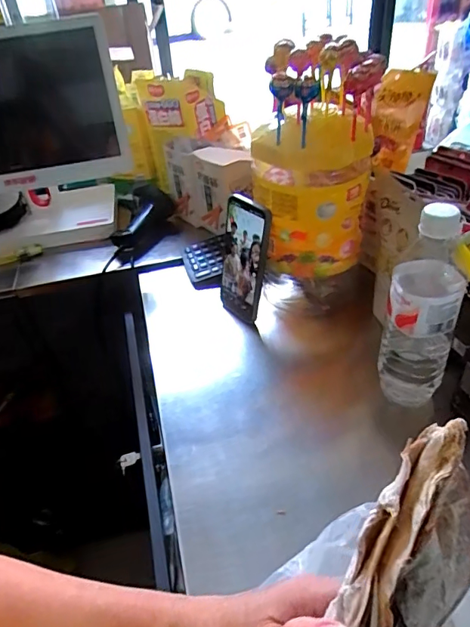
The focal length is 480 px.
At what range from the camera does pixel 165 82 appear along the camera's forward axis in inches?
29.90

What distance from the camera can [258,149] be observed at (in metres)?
0.54

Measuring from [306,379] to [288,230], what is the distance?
0.910ft

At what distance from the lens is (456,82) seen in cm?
222.8

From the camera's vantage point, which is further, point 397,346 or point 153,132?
point 153,132

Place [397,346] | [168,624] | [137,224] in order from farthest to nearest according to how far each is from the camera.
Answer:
1. [137,224]
2. [397,346]
3. [168,624]

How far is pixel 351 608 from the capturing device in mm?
230

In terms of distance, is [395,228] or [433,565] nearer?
[433,565]

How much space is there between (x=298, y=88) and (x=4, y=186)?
48.9 centimetres

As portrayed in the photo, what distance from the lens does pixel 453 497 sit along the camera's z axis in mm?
258

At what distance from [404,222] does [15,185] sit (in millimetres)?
568

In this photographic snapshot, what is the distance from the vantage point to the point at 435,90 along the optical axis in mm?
2286

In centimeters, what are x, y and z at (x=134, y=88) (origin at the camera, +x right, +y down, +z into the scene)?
(-17.0, -38.2, 81.5)

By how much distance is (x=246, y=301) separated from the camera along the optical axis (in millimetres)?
641

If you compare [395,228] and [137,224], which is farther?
[137,224]

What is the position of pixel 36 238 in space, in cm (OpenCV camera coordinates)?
(-33.5, -12.7, 81.0)

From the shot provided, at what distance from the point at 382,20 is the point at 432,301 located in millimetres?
2257

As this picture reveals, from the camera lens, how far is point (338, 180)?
536 mm

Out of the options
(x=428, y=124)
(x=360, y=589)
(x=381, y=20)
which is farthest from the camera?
(x=428, y=124)

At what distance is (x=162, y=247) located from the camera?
0.80m

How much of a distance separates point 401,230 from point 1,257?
0.64m

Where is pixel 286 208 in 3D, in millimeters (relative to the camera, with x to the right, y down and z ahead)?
(59, -122, 559)

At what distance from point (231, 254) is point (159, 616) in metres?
0.44
